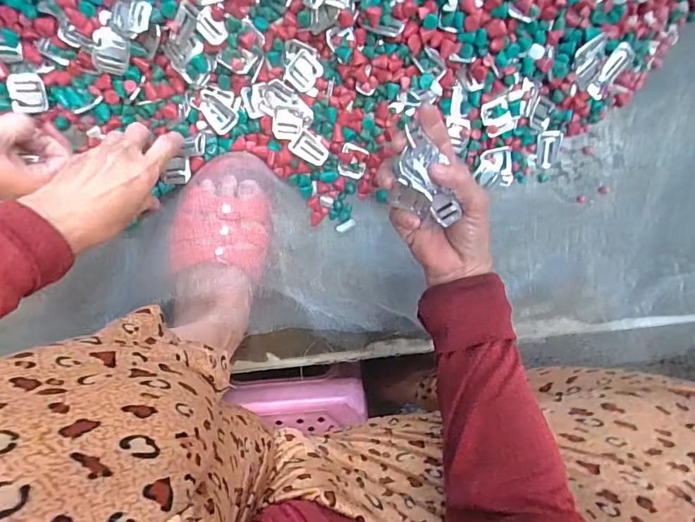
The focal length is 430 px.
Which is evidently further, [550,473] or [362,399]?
[362,399]

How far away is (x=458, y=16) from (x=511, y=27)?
0.055 m

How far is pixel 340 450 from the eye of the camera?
0.439 meters

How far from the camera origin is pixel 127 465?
5.54 inches

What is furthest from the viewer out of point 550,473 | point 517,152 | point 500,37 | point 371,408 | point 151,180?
point 371,408

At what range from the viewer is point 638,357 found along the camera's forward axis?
2.046 feet

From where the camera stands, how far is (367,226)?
19.18 inches

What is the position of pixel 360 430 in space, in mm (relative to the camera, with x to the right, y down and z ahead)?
(14, 179, 456)

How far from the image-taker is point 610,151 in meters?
0.508

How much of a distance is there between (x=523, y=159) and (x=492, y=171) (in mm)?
43

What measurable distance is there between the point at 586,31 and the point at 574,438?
0.389 meters

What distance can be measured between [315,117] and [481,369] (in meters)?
0.299

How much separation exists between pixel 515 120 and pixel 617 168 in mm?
151

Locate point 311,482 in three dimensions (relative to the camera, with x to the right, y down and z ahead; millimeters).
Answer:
(-31, 186, 362)

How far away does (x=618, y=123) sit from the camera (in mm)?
498

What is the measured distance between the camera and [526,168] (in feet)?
1.624

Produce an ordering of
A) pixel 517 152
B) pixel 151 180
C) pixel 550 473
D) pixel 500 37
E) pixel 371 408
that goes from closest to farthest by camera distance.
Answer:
pixel 550 473 → pixel 151 180 → pixel 500 37 → pixel 517 152 → pixel 371 408

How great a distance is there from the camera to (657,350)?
1.928ft

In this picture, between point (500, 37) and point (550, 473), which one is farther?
point (500, 37)

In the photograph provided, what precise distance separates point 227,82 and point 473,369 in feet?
1.187

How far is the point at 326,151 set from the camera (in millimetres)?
465

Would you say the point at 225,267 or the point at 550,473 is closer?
the point at 550,473

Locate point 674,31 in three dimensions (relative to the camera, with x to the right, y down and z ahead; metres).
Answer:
(0.361, -0.253, 0.476)
